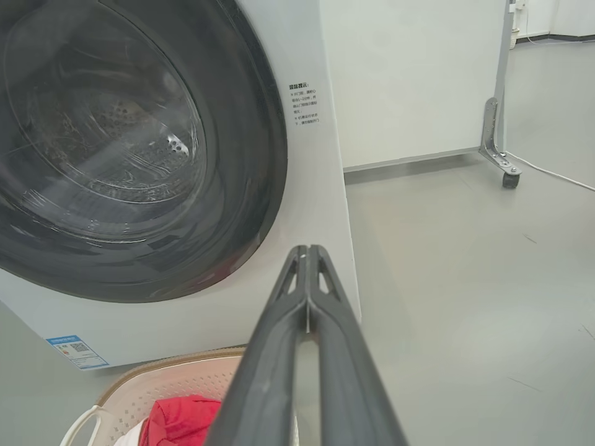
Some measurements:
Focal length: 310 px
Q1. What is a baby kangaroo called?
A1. A joey

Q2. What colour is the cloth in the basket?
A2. The most visible cloth is bright red, with a bit of white beside it.

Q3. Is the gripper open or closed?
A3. The gripper looks closed, with its fingertips together.

Q4. Need to know the nearer one: the spot at (286, 43) or the basket at (170, 388).
A4. The spot at (286, 43).

Q5. Of the spot at (45, 406) and the spot at (62, 201), which is a longer way from the camera?
A5. The spot at (45, 406) sits farther back.

Q6. The spot at (207, 363) is how far from the camera (mm)?
A6. Maybe 495 millimetres.

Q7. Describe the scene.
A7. A white front-loading washing machine with a dark round door stands on a smooth grey floor, with a laundry basket in front of it. Grey gripper fingers reach in from the bottom of the view. To the right is a white panel on a metal foot with a small black caster.

Q8. Figure out whether the spot at (56, 300) or the spot at (532, 94) is nearer the camera.
A8. The closer one is the spot at (56, 300).

